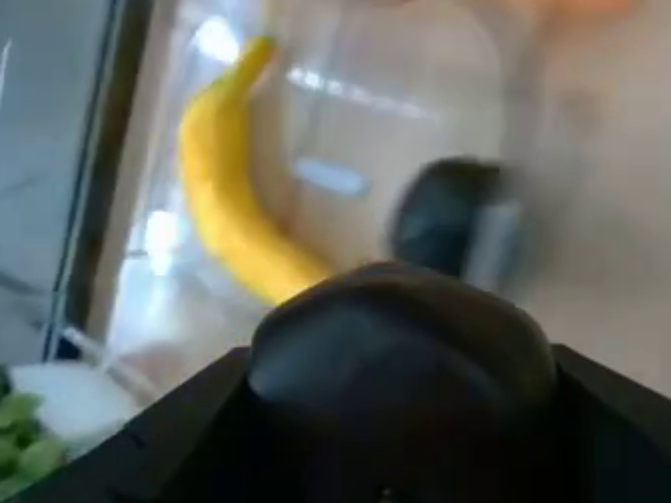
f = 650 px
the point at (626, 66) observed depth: 23.5 centimeters
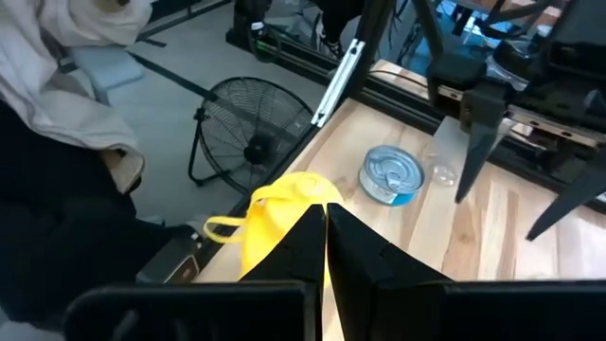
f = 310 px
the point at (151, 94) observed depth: 175.3 centimeters
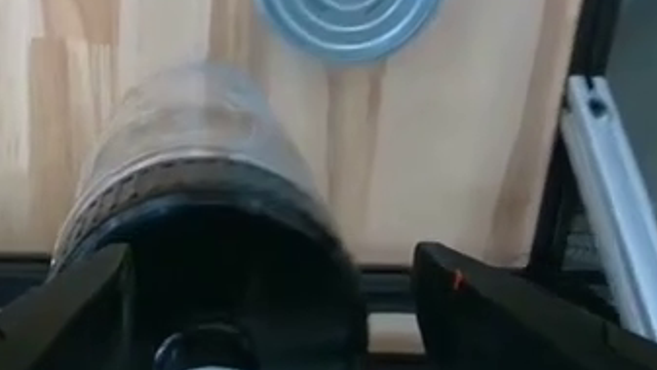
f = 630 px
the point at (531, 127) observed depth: 35.4 centimeters
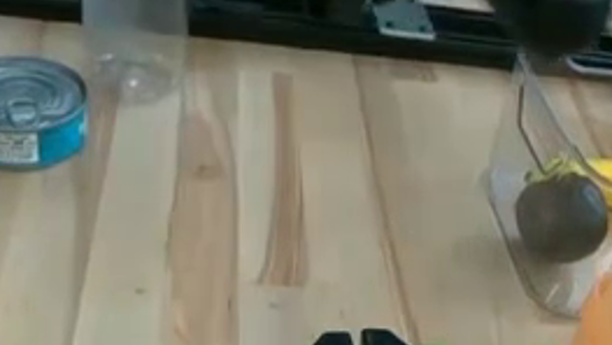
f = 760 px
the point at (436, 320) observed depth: 44.2 centimeters
